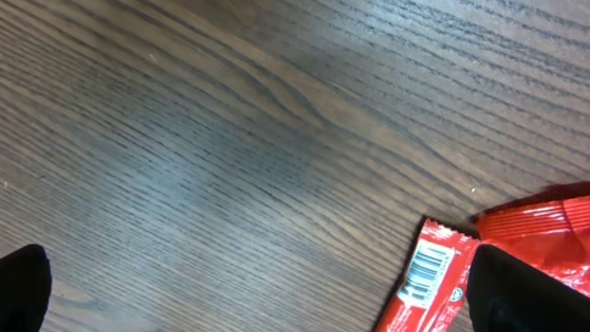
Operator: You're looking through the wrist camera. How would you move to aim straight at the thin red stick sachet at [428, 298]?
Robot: Right by 86 mm, then down by 87 mm
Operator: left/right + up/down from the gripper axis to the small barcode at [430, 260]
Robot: Right by 85 mm, then down by 66 mm
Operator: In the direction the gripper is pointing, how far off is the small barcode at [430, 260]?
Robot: 69 mm
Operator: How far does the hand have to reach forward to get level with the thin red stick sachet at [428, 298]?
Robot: 64 mm
